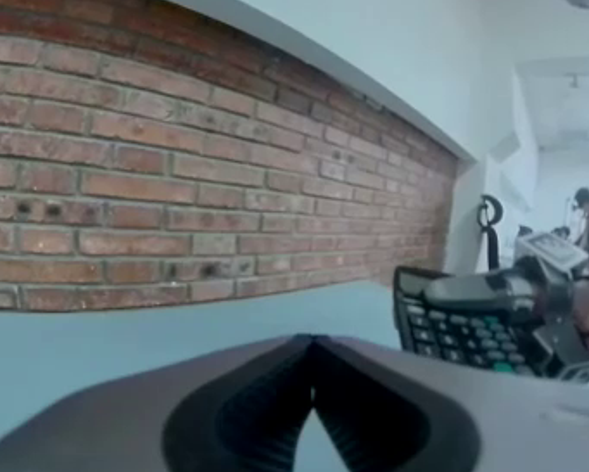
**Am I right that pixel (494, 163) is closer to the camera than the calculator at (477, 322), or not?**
nope

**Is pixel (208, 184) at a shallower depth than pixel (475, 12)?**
yep

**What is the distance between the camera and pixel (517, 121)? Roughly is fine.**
48 inches

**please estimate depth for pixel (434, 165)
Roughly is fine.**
49 inches

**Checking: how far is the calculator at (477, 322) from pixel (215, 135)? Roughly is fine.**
23 inches

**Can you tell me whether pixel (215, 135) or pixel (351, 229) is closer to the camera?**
pixel (215, 135)

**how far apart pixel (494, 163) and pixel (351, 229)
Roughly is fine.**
53 inches

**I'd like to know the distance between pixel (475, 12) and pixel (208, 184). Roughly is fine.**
79 inches

